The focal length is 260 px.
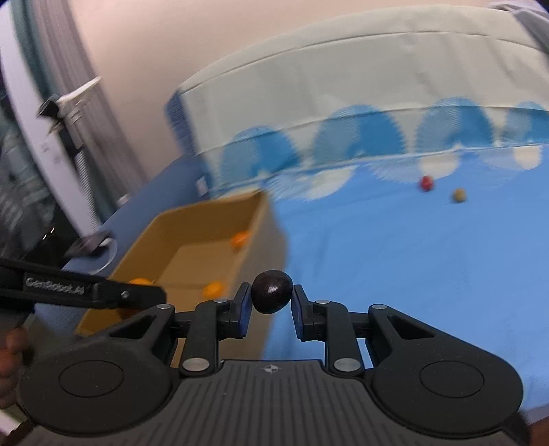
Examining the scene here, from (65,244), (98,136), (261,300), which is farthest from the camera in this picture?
(65,244)

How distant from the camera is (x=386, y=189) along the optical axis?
53.9 cm

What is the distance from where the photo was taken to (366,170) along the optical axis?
622 mm

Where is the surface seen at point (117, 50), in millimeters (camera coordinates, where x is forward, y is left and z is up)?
(765, 674, 783)

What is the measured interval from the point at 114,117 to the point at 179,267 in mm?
910

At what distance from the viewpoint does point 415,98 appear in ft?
1.756

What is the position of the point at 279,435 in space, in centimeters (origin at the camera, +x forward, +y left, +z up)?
(3.6, -0.1, -3.7)

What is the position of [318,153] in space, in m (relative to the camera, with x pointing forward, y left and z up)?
(0.684, -0.128, 0.210)

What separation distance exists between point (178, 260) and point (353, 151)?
20.78 inches

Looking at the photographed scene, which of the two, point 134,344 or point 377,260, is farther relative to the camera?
point 377,260

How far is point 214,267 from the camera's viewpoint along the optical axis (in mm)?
501

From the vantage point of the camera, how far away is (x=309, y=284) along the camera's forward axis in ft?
1.371

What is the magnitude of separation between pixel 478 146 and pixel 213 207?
2.354ft

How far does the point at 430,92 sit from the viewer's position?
511 mm

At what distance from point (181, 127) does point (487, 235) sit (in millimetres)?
871

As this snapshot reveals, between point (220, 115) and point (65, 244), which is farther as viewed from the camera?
point (65, 244)

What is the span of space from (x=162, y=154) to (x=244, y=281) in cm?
97.1

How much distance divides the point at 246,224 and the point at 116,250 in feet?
0.909

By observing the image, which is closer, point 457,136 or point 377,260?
point 377,260

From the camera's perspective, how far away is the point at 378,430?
3.4 cm

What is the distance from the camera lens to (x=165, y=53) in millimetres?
761

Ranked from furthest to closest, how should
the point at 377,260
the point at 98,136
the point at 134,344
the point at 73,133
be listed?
the point at 98,136 → the point at 73,133 → the point at 377,260 → the point at 134,344

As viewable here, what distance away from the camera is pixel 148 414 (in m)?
0.037
